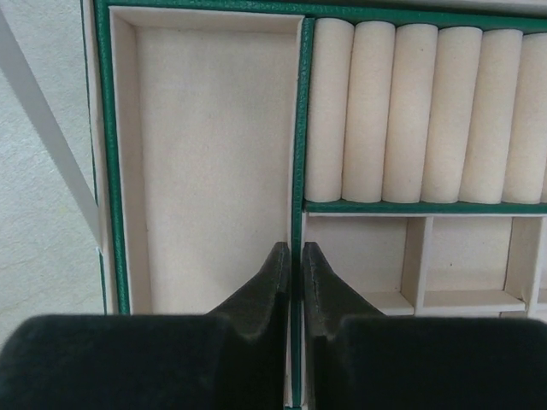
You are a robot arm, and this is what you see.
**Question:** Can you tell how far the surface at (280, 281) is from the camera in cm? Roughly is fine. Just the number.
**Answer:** 10

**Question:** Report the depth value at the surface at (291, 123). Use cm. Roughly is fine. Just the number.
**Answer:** 14

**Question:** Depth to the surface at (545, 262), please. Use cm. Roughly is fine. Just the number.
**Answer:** 15

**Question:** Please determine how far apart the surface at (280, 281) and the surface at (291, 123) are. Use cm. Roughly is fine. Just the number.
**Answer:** 7

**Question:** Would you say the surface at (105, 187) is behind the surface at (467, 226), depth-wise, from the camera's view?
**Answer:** no

